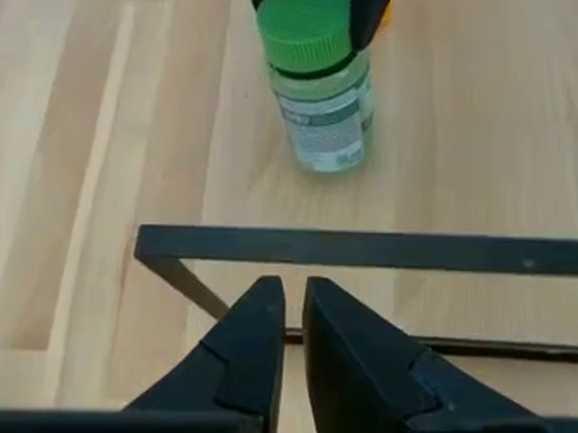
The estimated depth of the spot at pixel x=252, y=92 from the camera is 0.410 metres.
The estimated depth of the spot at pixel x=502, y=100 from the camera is 0.331 metres.
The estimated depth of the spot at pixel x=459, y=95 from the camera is 0.336 metres.
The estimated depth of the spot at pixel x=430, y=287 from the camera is 0.296 metres.
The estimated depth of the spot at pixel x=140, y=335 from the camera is 0.354 metres.
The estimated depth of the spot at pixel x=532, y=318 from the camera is 0.284 metres.
